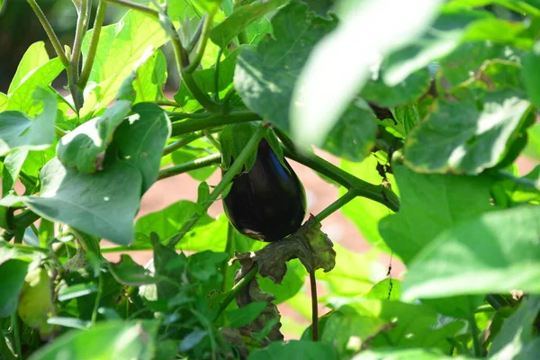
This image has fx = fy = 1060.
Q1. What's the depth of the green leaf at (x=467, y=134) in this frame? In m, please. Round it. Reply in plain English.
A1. It's 1.1 m away.

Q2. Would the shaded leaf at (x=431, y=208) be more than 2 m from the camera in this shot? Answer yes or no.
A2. no

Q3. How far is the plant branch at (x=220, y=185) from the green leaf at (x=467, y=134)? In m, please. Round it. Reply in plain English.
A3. I'd say 0.3 m.

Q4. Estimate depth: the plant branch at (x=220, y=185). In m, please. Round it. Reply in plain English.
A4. Close to 1.3 m.

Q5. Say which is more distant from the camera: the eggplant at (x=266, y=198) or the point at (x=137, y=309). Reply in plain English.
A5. The eggplant at (x=266, y=198) is further away.

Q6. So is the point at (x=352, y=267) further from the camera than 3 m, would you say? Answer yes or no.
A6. no

